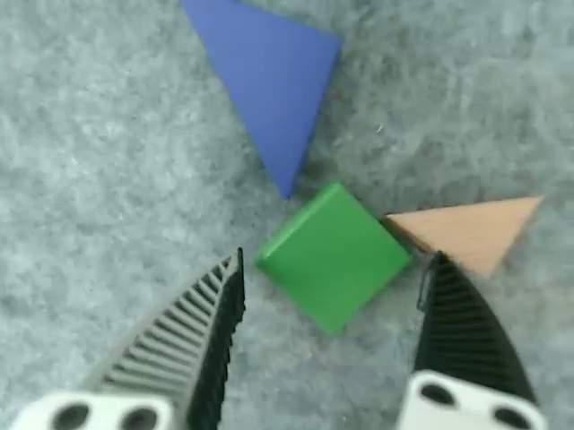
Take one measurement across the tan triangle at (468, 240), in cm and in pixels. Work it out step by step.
Actual span ≈ 1.9 cm
Endpoints: (464, 205), (472, 270)
Span in pixels = √((472 - 464)² + (270 - 205)²) = 65 px
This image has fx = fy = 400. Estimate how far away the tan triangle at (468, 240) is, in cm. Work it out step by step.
Depth = focal length · actual span / span in pixels = 400 · 1.9 / 65 = 11.7 cm
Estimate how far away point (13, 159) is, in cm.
12.3
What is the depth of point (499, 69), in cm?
12.2
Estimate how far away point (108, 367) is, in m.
0.081
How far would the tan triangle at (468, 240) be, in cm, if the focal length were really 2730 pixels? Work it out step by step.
Depth = focal length · actual span / span in pixels = 2730 · 1.9 / 65 = 79.8 cm
